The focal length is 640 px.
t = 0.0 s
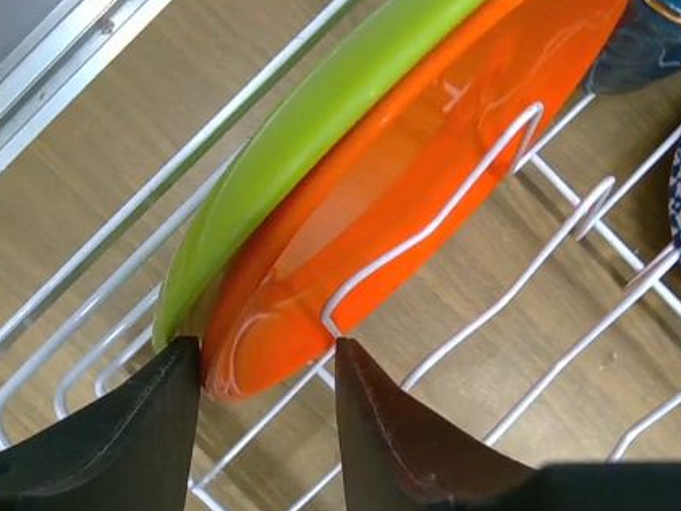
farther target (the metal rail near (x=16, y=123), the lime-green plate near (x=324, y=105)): metal rail
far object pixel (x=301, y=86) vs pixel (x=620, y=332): pixel (x=620, y=332)
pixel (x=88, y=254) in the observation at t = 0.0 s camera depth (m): 0.23
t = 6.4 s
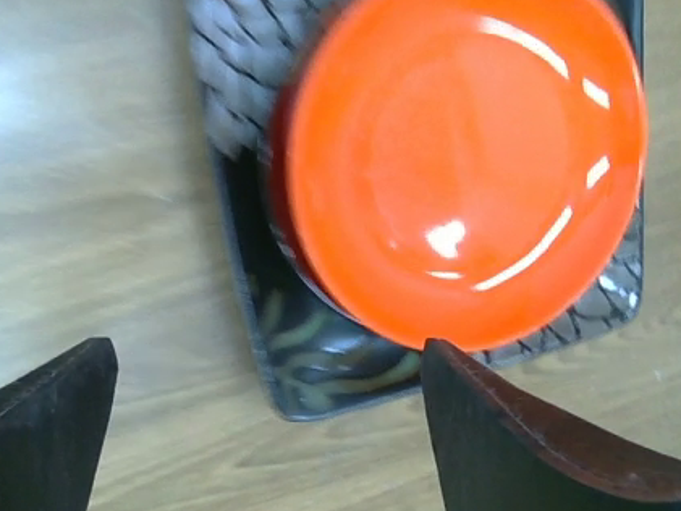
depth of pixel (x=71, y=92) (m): 0.24
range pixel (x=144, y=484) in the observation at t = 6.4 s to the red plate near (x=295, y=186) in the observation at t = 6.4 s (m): 0.16
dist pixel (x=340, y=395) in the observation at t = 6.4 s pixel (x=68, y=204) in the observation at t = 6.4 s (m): 0.14
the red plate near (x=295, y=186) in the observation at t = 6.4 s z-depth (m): 0.22
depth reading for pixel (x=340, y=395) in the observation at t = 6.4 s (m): 0.28
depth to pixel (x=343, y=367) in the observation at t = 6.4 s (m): 0.28
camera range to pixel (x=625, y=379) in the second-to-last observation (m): 0.26
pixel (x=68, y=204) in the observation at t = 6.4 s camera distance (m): 0.25
